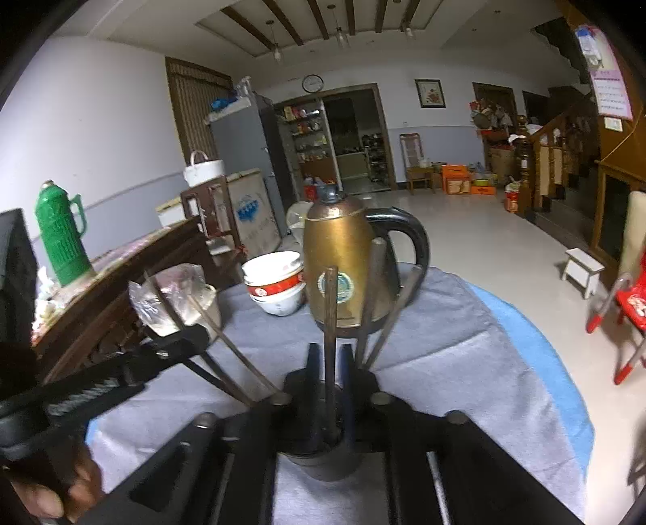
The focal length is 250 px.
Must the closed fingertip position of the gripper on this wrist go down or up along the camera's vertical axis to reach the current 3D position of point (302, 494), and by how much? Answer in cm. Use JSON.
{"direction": "down", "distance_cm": 19.0}

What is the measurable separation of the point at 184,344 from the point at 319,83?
475.7cm

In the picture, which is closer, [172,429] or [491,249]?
[172,429]

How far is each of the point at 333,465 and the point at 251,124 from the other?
2.940 meters

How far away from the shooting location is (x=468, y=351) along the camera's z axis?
1.031 ft

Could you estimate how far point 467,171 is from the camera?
3306mm

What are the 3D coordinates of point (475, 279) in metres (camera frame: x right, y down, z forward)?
(0.989, -0.035, 1.443)

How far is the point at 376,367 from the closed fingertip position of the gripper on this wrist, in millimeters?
238

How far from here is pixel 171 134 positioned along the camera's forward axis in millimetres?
1721

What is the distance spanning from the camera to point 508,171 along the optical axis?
3.140 metres

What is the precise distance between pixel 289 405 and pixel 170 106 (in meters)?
2.845

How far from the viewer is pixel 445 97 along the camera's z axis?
3.097 metres

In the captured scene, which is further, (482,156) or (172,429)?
(482,156)

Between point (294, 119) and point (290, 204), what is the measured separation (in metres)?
2.112

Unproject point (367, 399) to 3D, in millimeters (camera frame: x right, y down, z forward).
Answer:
(15, 43, 85)

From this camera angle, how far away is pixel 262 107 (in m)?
2.267

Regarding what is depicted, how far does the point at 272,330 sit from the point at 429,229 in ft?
7.391

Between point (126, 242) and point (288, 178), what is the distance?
223.1 centimetres

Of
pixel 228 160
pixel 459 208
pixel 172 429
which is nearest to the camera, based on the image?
pixel 172 429

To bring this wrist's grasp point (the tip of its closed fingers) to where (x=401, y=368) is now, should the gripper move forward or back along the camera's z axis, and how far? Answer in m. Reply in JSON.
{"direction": "forward", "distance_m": 0.199}

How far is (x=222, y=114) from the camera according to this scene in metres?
2.175

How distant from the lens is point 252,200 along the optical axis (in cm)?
210.5

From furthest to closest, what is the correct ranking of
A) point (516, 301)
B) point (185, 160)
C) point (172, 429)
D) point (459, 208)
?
point (459, 208)
point (185, 160)
point (516, 301)
point (172, 429)

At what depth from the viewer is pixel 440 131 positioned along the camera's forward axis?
345.8cm

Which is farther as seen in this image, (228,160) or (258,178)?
(228,160)

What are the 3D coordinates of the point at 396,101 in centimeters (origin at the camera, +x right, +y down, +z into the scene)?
(120.6, -317.8, 332.1)

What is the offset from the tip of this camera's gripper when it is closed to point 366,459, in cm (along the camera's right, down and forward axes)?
(4.3, 15.8, 9.6)
